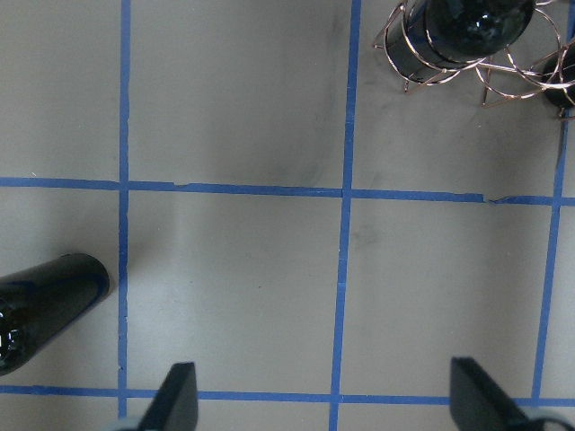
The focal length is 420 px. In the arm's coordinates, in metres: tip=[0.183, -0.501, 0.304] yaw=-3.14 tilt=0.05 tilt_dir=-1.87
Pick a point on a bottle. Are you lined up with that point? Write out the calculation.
Bottle: pixel (45, 296)
Spot straight below the gripper: (297, 255)
Gap right in the image: about -0.213 m
Gap up in the image: about -0.015 m
Image right, in the arm's axes = (cos(yaw), sin(yaw)) = (cos(-3.14), sin(-3.14)) = (-1.000, -0.002)
Image up, in the arm's axes = (-sin(yaw), cos(yaw)) = (0.002, -1.000)
Move = gap right * image right + gap up * image up = -0.213 * (-1.000, -0.002) + (-0.015) * (0.002, -1.000) = (0.213, 0.015) m
New position = tip + move = (0.183, -0.501) + (0.213, 0.015) = (0.396, -0.486) m
Length of the move = sqrt(0.213^2 + 0.015^2) = 0.214 m
Lined up (within 0.02 m)? 0.214 >= 0.02, so no
